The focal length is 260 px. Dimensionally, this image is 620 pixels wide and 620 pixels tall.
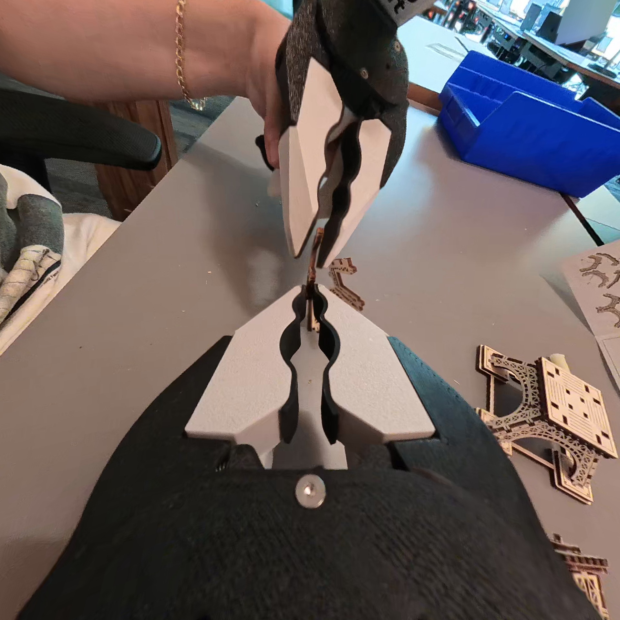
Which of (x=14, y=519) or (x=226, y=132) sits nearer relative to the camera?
(x=14, y=519)

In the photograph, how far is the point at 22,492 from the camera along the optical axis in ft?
0.369

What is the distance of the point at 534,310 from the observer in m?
0.271

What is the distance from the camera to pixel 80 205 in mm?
1036

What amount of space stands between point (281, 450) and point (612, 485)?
9.38 inches

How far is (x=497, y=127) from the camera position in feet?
1.284

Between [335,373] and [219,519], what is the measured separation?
4.5cm

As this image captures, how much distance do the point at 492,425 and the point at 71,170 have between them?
165.1 centimetres

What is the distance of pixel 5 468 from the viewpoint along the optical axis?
4.52 inches

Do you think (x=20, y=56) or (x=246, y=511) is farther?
(x=20, y=56)

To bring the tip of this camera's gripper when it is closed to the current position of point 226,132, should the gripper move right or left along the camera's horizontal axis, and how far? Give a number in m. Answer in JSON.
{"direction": "left", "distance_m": 0.098}

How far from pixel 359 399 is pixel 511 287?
299mm

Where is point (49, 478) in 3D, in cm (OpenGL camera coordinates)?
(-11.7, -7.5, -11.7)

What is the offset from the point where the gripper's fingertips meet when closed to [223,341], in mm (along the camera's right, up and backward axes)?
(-31, -25, 60)

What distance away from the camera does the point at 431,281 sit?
255 mm

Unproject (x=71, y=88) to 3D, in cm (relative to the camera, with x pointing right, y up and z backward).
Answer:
(-21.1, 19.7, -23.1)

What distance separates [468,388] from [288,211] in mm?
184

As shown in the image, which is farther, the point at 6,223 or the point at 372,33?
the point at 6,223

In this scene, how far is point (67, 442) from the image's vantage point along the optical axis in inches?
4.91

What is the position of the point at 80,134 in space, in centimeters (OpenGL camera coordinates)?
(-25.7, 19.6, -29.1)

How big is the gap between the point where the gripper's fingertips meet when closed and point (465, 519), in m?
0.122

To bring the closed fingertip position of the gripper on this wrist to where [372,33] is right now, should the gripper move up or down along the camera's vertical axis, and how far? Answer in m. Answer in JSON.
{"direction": "up", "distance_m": 0.149}

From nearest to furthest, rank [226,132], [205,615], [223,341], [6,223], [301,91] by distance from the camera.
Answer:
[205,615] → [223,341] → [301,91] → [6,223] → [226,132]

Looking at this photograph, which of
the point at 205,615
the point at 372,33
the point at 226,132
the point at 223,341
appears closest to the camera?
the point at 205,615

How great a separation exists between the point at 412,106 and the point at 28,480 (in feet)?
2.407

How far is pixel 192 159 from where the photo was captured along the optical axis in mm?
265

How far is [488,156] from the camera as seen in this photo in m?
0.432
